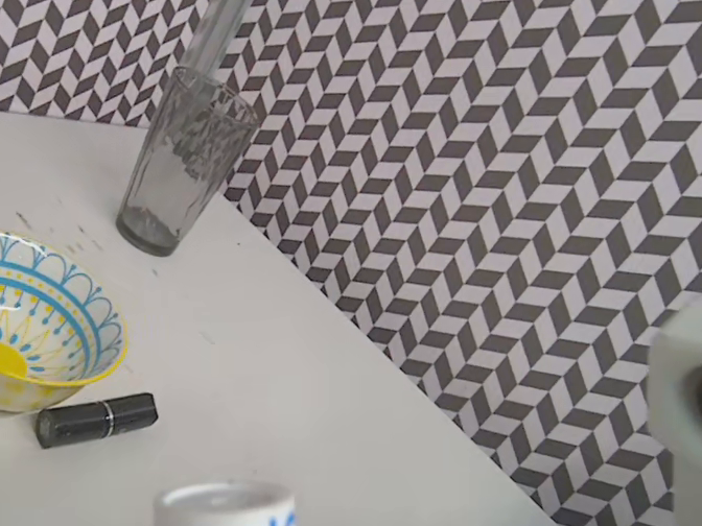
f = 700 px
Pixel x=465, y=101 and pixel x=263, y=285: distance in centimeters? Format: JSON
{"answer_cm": 26.5}
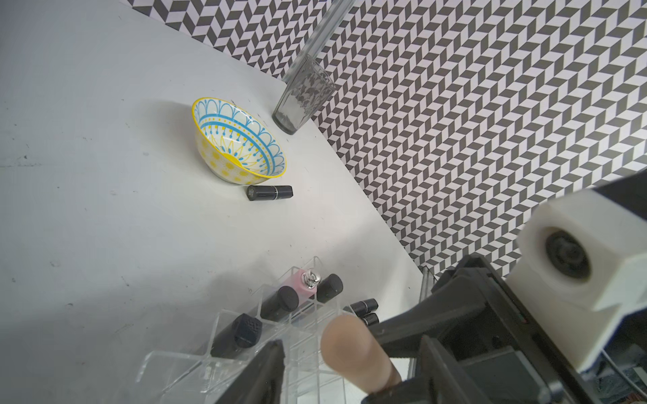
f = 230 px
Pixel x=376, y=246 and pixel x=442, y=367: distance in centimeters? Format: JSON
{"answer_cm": 48.1}
